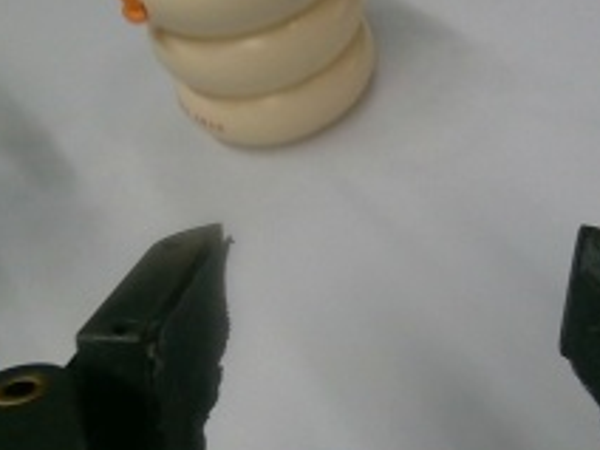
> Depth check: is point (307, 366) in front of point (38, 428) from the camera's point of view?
no
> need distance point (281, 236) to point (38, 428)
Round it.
21 cm
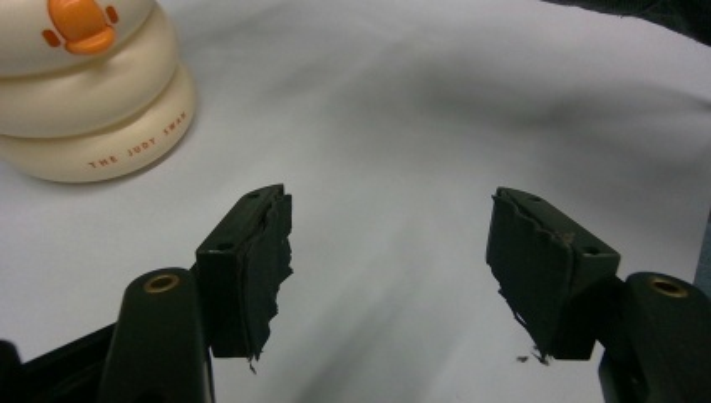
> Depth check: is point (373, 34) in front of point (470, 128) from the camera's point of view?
no
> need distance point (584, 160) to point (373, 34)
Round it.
18 cm
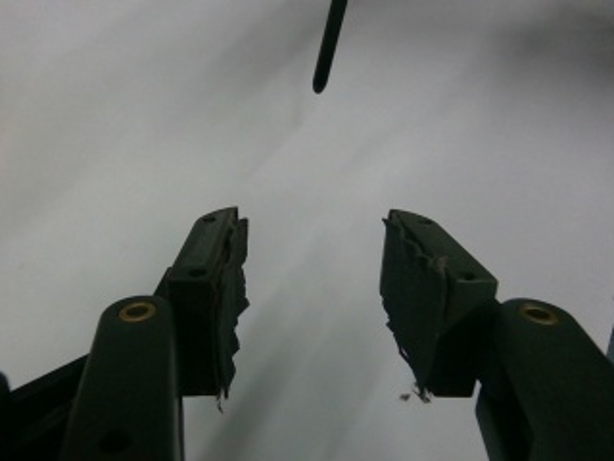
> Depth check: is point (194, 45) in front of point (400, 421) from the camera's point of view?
no
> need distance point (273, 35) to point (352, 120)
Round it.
8 cm
